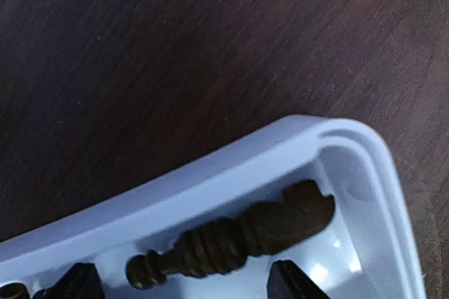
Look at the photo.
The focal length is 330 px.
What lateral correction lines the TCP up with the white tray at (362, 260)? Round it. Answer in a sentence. Measured left/right from the fingertips, the white tray at (362, 260) sits 0.06 meters to the right.
